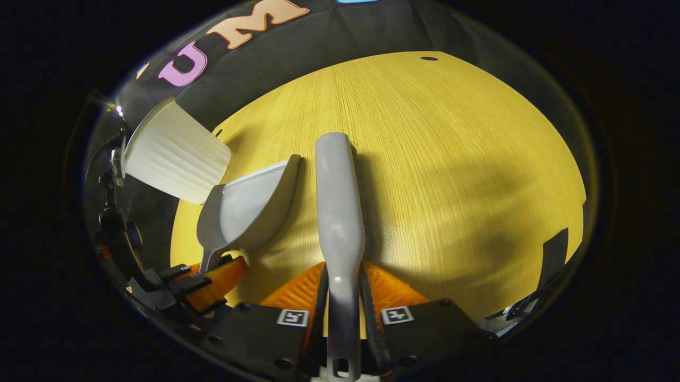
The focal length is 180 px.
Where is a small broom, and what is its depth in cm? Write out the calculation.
Location: (339, 212)
Opposite edges: (324, 258), (362, 256)
Apparent size = √((362 − 324)² + (258 − 256)²) = 38 px
True size ≈ 2.7 cm
Depth = focal length × true size ÷ apparent size = 180 × 2.7 ÷ 38 = 12.8 cm
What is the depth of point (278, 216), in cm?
18.9
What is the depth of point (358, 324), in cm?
9.8
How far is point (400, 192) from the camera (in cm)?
16.4
